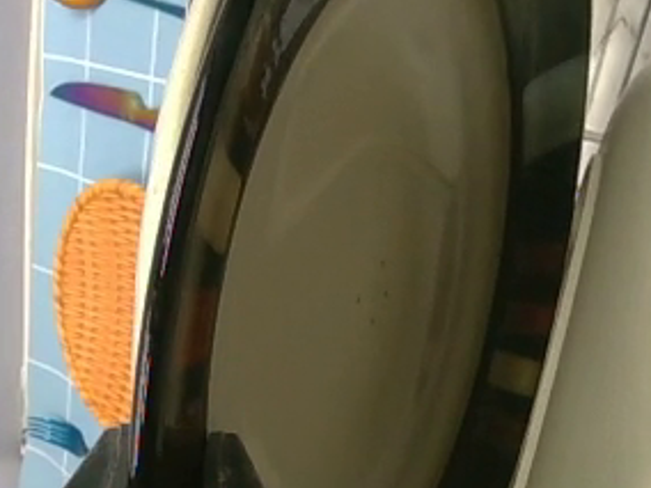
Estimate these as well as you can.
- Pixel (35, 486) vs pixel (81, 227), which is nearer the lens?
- Pixel (81, 227)
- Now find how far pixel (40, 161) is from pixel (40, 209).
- 3.8cm
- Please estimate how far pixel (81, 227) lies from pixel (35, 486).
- 26.3cm
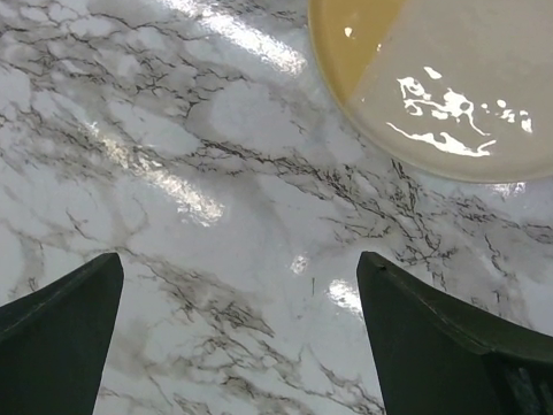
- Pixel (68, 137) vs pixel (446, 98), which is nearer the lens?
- Pixel (446, 98)
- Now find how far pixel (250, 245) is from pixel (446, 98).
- 15.9cm
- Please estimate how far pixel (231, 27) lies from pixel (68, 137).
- 14.9cm
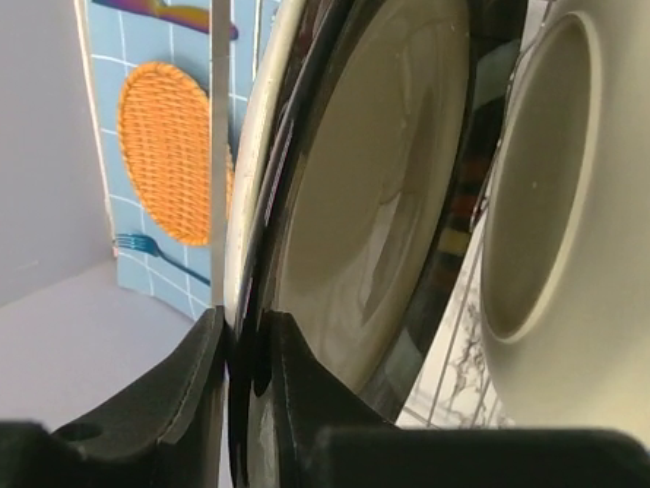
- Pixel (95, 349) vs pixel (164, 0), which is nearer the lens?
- Pixel (164, 0)
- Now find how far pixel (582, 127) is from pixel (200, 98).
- 36.8cm
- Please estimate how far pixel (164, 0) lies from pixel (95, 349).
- 37.7cm
